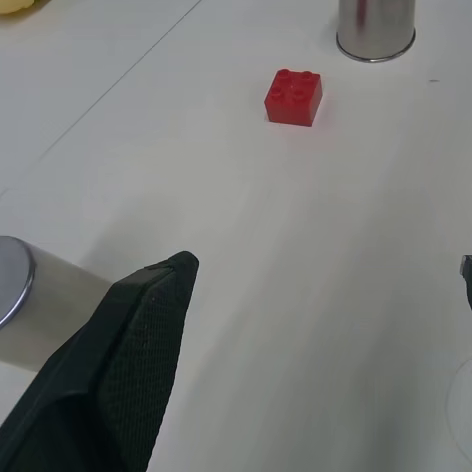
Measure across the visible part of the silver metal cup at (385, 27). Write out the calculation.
Physical size ≈ 5.5 cm
Edges: (338, 27), (414, 27)
Size in pixels = 414 - 338 = 76 px
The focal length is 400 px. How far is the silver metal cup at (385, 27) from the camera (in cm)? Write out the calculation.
Distance = focal length · physical size / size in pixels = 400 · 5.5 / 76 = 28.9 cm
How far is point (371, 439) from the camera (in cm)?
17.5
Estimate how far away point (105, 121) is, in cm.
30.2
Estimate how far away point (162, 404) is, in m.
0.08
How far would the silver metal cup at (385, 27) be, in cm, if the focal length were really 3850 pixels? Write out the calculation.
Distance = focal length · physical size / size in pixels = 3850 · 5.5 / 76 = 278.6 cm
